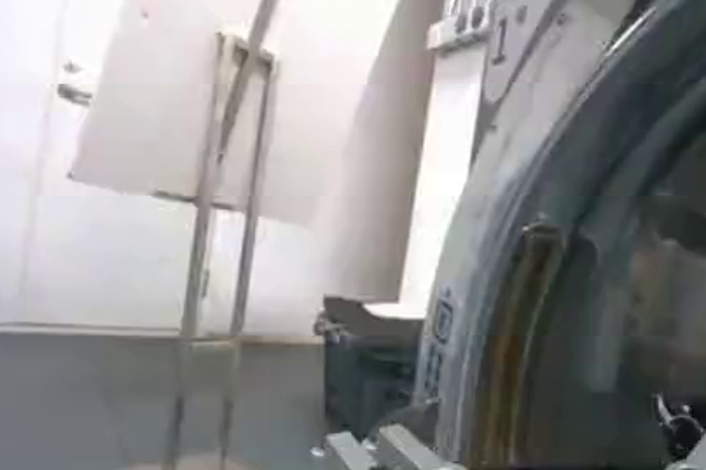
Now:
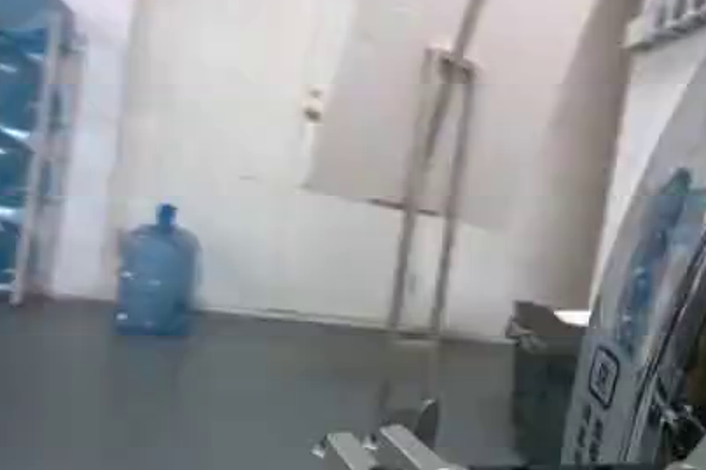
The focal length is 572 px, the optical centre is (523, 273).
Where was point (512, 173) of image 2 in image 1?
[317, 168]
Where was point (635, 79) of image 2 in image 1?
[438, 79]
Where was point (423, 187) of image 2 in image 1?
[218, 180]
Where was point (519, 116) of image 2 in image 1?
[323, 110]
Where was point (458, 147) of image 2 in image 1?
[257, 139]
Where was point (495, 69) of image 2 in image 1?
[296, 61]
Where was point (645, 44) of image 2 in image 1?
[448, 47]
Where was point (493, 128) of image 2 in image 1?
[295, 121]
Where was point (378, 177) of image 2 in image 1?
[162, 168]
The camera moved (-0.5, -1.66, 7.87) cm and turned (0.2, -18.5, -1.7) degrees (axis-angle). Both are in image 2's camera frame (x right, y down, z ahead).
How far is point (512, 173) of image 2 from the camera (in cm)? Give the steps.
In image 1: (317, 168)
Lens distortion: small
Without the rotation = (317, 168) rotated by (-0.2, 18.5, 1.7) degrees = (513, 173)
Shift in x = 513 − 512 = 1 px, too small to triangulate
Estimated depth ≈ 153.6 cm
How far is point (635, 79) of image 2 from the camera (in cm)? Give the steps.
In image 1: (438, 79)
Lens distortion: small
Without the rotation = (438, 79) rotated by (-0.2, 18.5, 1.7) degrees = (630, 80)
Shift in x = 630 − 635 = -5 px, too small to triangulate
Estimated depth ≈ 193.2 cm
